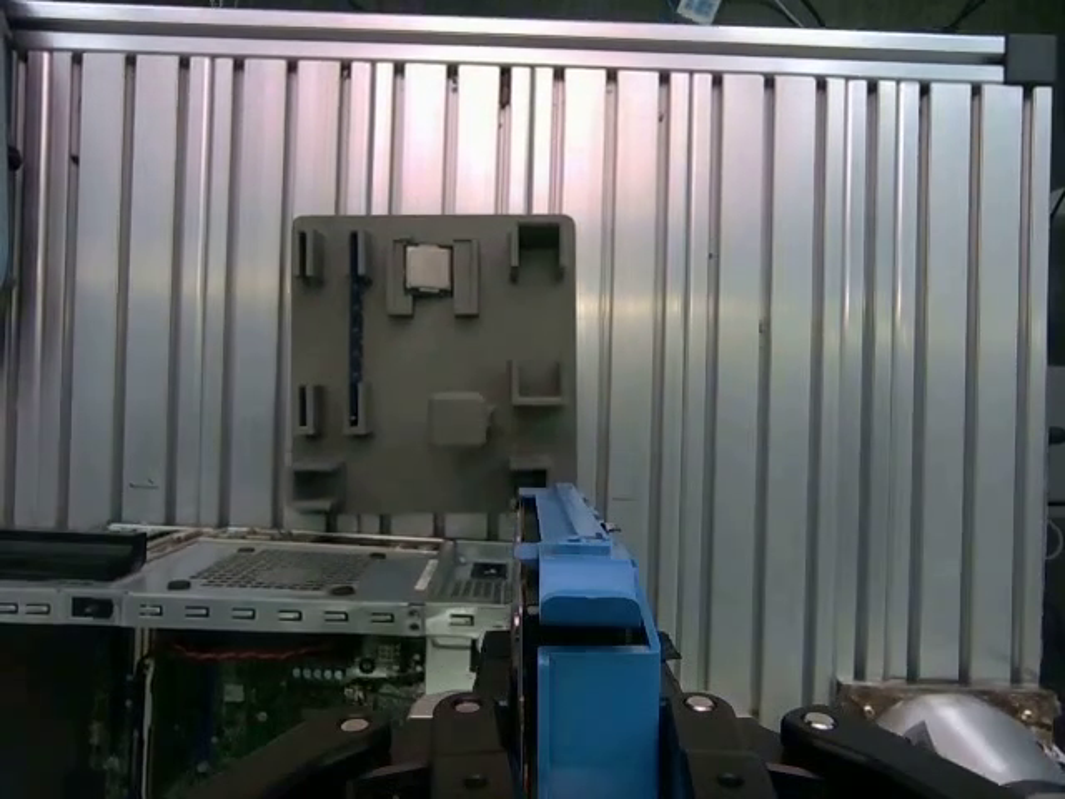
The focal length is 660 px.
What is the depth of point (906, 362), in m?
0.497
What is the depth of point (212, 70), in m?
0.492
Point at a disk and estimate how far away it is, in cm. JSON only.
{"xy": [573, 625], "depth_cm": 12.0}
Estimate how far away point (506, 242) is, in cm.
48.4
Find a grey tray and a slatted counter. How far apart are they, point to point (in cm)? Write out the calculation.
Grey tray: at (433, 368), depth ≈ 48.2 cm
Slatted counter: at (832, 333), depth ≈ 49.6 cm
Gap across the image ≈ 30.0 cm
Depth gap = 49.6 − 48.2 = 1.4 cm
Total distance = √(gap across the image² + depth gap²) = √(30.0² + 1.4²) = 30.0 cm
